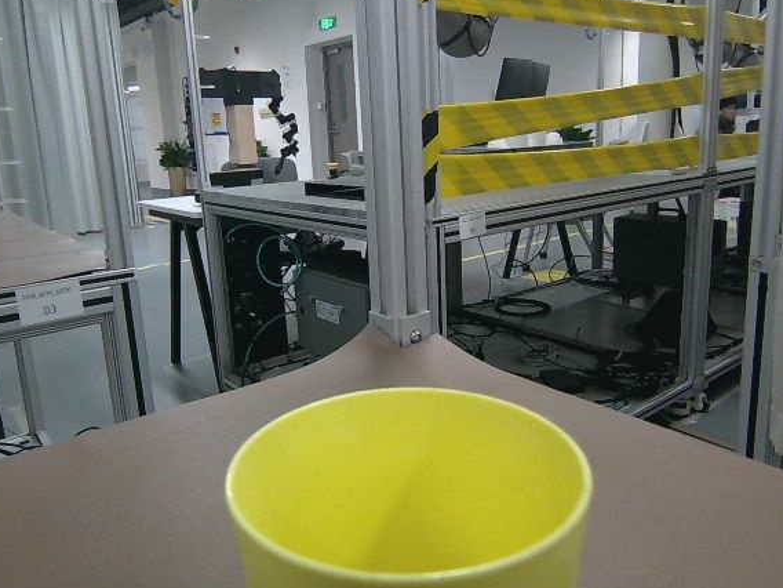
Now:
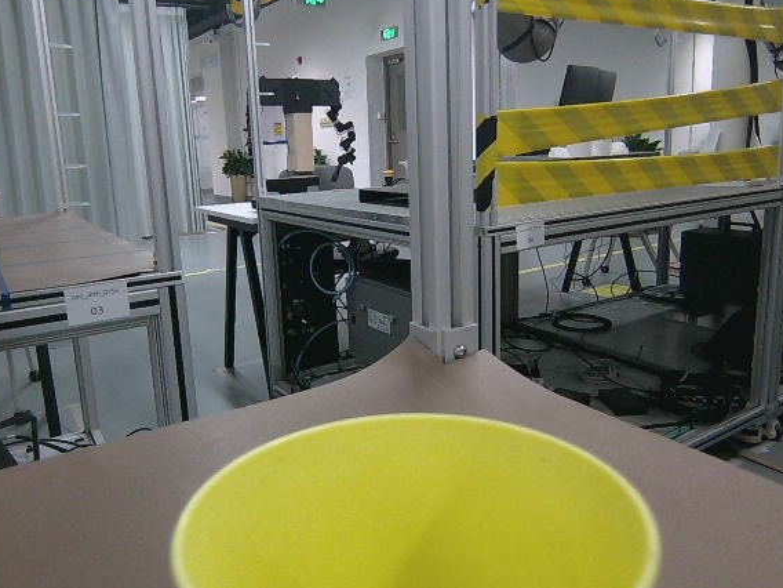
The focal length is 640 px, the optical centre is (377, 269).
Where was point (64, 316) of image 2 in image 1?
[16, 316]
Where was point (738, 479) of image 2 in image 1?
[662, 437]
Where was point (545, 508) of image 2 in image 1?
[501, 454]
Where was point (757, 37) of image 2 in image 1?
[679, 34]
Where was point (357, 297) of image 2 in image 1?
[305, 289]
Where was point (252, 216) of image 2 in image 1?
[196, 210]
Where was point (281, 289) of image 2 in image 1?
[229, 282]
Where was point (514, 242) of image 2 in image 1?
[457, 232]
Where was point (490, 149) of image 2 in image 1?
[432, 143]
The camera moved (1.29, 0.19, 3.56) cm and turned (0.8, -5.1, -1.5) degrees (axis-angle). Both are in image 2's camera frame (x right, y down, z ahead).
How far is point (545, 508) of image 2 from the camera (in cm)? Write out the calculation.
Same point in image 1: (501, 454)
Lens distortion: small
Corrected for the turn = (501, 454) rotated by (-0.8, 5.1, 1.5) degrees = (557, 472)
Parallax in y = 472 − 508 = -36 px
Pixels from centre = 472 − 269 = 203 px
Depth = (focal length × move down − pixels from centre × move ahead) ÷ parallax = (640 × 0.19 − 203 × 3.56) ÷ (-36) = (121.6 − 722.68) ÷ (-36) = -601.08 ÷ (-36) = 16.7 cm
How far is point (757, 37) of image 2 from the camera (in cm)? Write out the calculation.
Same point in image 1: (679, 34)
Lens distortion: small
Corrected for the turn = (679, 34) rotated by (-0.8, 5.1, 1.5) degrees = (756, 42)
Parallax in y = 42 − 37 = 5 px, too small to triangulate
Estimated depth ≈ 173.9 cm
